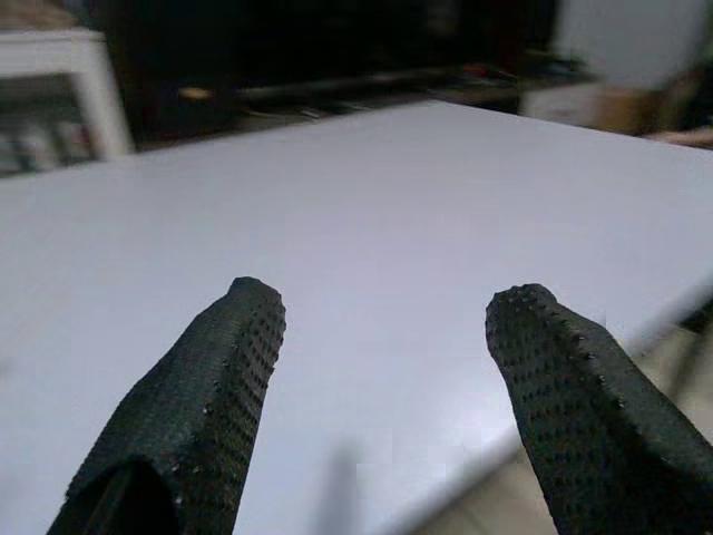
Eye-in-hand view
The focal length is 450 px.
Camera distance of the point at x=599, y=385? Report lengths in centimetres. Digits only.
6.5

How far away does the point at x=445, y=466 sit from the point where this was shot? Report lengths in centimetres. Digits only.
21.4

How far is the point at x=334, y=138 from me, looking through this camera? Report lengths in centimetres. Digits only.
83.2

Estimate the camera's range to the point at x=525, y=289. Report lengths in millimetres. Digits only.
92

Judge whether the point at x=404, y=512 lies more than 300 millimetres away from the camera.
No.

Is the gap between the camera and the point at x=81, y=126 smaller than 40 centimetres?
No.

